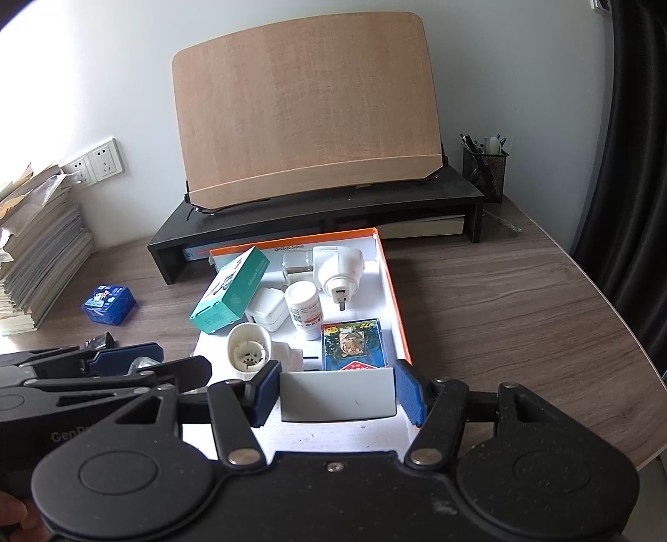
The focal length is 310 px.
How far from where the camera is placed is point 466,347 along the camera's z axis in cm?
28.7

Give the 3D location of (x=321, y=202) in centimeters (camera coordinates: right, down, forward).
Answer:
(-1.8, -12.0, 40.7)

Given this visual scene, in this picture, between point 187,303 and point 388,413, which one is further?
point 187,303

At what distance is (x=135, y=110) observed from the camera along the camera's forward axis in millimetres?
441

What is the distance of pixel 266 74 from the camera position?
1.170 feet

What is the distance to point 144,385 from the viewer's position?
0.113 meters

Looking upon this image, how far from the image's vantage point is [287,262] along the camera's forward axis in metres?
0.355

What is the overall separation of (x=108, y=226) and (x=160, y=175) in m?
0.212

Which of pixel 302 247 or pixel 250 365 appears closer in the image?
pixel 250 365

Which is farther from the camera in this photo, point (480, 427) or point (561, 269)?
point (561, 269)

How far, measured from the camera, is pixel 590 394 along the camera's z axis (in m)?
0.212

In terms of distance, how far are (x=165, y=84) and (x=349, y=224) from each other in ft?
1.474

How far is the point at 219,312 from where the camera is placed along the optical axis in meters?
0.311

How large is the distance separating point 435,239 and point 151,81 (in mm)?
594

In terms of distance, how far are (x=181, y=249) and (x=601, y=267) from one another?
0.964 metres

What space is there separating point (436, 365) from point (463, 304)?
93mm

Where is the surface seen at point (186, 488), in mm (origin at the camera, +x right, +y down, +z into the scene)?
(-27, 35, 43)

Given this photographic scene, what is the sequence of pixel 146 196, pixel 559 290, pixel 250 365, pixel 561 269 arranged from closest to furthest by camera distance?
pixel 250 365
pixel 559 290
pixel 561 269
pixel 146 196

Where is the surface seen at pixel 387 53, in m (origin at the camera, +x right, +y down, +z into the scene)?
(0.075, -0.340, 0.343)

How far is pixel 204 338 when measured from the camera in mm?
342

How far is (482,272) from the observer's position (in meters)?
0.369

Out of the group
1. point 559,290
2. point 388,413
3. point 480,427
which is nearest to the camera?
point 388,413

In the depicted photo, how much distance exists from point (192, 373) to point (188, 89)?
0.433 meters
